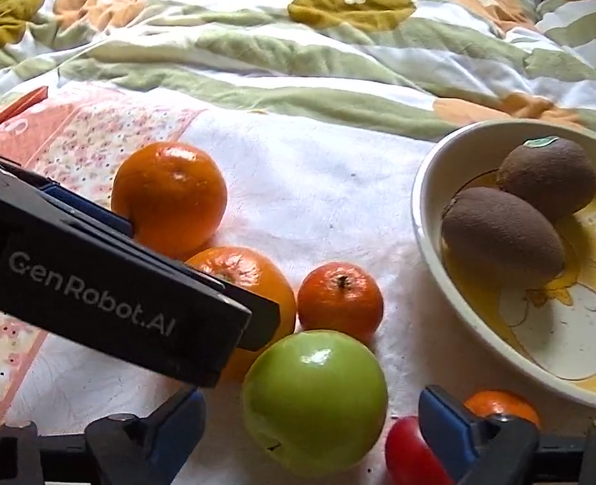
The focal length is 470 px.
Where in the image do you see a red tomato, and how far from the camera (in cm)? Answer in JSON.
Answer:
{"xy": [410, 460], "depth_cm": 15.7}

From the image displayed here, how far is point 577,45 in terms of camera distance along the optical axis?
2.755 feet

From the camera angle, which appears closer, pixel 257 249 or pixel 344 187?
pixel 257 249

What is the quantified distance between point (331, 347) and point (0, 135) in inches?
14.07

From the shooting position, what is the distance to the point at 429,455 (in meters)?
0.155

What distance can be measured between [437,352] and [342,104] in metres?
0.500

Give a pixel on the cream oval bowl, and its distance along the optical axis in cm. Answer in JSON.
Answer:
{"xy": [429, 221], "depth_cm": 23.1}

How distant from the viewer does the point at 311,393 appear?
118 mm

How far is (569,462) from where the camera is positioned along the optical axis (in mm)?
74

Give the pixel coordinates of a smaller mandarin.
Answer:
(502, 403)

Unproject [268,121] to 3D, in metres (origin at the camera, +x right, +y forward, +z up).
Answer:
(-0.022, 0.342, 0.090)

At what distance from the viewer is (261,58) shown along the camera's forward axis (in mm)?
757

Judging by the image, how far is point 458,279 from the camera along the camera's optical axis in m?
0.227

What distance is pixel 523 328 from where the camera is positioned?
0.212 metres

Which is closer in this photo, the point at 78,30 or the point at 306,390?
the point at 306,390

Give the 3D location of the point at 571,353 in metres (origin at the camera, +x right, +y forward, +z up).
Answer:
(0.134, 0.201, -0.052)

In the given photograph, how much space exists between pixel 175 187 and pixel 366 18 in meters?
0.721

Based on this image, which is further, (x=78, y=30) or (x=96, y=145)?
(x=78, y=30)

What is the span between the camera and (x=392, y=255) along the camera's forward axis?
0.822 feet

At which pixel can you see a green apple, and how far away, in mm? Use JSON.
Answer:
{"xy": [315, 400], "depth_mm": 117}

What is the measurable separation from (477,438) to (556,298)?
6.60 inches
